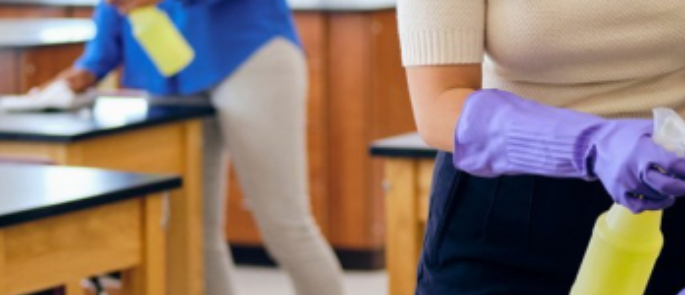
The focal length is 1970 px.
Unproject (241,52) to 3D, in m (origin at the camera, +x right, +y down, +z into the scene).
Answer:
(-0.20, -0.19, 3.89)

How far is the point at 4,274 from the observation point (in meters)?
2.73

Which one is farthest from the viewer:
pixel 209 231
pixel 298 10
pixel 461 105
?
pixel 298 10

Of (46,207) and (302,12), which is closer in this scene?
(46,207)

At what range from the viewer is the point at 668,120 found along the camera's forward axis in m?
1.63

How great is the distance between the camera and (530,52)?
193cm

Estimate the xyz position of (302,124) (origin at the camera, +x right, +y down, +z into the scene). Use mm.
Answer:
(-81, -46, 3984)

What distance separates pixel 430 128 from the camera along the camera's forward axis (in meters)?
1.90

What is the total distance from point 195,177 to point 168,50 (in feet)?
0.96

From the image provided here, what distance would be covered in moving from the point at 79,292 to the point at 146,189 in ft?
1.50

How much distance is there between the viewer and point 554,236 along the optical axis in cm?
192

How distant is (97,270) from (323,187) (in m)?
3.09

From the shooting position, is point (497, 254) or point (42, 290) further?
point (42, 290)

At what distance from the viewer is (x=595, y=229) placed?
1718 mm

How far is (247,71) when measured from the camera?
3.89 metres

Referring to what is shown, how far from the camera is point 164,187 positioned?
3011 millimetres

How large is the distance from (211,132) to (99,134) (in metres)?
0.45

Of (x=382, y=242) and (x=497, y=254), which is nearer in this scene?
(x=497, y=254)

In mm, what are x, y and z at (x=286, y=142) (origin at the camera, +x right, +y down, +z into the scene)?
(-112, -10, 3921)

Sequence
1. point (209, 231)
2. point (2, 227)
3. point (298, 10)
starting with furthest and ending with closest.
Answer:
1. point (298, 10)
2. point (209, 231)
3. point (2, 227)

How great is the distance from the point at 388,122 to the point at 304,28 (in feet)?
1.27

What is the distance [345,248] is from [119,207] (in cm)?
309

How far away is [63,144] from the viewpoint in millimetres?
3542
